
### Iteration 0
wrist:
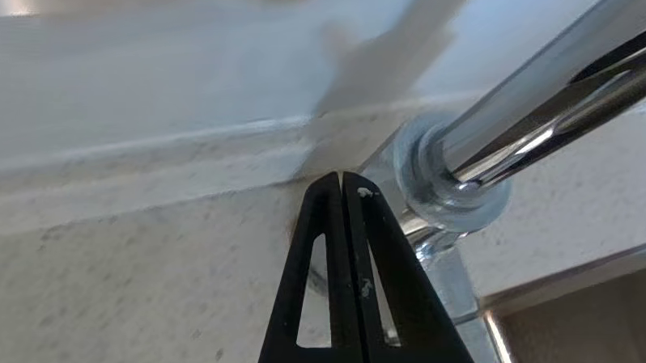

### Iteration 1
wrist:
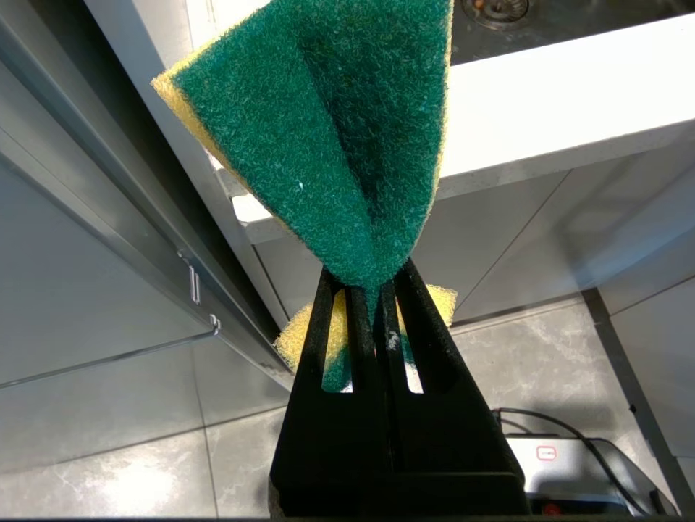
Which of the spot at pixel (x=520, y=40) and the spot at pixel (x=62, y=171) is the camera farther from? the spot at pixel (x=520, y=40)
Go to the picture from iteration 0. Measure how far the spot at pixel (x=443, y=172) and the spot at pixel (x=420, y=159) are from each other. roughly 0.9 centimetres
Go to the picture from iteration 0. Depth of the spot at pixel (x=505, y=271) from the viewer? roughly 29.7 centimetres
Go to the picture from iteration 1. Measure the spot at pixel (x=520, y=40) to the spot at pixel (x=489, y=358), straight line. roughly 66.3 centimetres
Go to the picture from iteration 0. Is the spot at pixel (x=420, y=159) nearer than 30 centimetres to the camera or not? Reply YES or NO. YES
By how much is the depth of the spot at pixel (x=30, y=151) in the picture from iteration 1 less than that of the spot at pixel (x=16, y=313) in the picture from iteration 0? 3.7 centimetres
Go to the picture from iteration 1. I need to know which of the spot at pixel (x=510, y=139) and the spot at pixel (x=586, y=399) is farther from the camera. the spot at pixel (x=586, y=399)
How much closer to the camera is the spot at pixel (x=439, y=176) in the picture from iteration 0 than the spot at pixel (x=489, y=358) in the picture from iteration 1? 90.6 centimetres
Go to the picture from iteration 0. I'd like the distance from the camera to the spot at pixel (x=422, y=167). roughly 16.8 centimetres
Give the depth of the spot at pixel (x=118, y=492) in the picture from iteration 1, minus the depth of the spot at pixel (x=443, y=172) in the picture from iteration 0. 84.7 centimetres
